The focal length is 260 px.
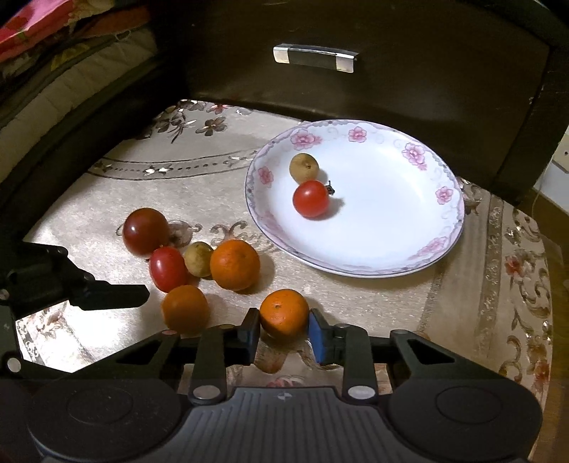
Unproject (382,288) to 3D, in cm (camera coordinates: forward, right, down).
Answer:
(18.0, 7.0, 2.7)

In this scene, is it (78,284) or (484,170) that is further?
(484,170)

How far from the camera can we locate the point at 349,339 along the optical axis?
0.089 m

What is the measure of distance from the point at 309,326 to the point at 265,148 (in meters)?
0.163

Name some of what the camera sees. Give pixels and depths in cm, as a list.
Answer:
- oval red tomato [168,269]: 17.5 cm
- small red tomato [311,198]: 19.6 cm
- metal handle [315,58]: 21.1 cm
- white flowered plate [409,221]: 20.0 cm
- dark red tomato [146,230]: 18.0 cm
- brown longan [304,166]: 21.5 cm

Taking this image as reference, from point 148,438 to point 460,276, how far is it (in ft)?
0.719

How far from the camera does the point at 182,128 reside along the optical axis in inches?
12.50

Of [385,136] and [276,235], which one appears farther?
[385,136]

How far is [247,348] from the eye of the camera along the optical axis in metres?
0.099

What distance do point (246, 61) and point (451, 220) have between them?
0.953 feet

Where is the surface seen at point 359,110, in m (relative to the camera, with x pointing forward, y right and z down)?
(0.255, 0.081, -0.155)

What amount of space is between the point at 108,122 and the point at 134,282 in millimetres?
279

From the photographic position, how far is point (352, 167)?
0.240 meters

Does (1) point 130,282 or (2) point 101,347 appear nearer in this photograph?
(2) point 101,347

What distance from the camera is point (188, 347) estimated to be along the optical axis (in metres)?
0.086

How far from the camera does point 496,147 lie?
19.0 centimetres

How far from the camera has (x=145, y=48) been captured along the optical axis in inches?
11.01

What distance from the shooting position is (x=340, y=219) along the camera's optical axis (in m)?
0.210
